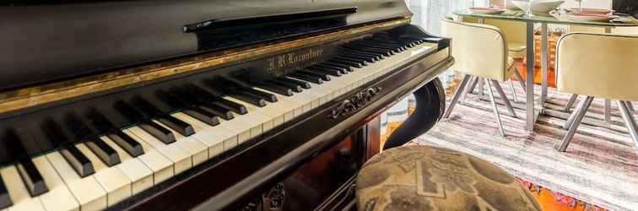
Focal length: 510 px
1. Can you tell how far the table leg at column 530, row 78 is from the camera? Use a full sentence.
In this image, the depth of the table leg at column 530, row 78 is roughly 3.34 m.
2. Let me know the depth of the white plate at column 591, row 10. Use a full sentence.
The white plate at column 591, row 10 has a depth from the camera of 3.36 m.
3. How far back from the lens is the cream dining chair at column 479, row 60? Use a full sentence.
Looking through the camera, the cream dining chair at column 479, row 60 is about 3.17 m away.
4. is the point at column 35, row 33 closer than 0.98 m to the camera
No.
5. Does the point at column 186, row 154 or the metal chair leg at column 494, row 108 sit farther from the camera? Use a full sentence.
In this photo, of the point at column 186, row 154 and the metal chair leg at column 494, row 108, the more distant one is the metal chair leg at column 494, row 108.
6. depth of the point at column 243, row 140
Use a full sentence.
Relative to the camera, the point at column 243, row 140 sits at a depth of 1.33 m.
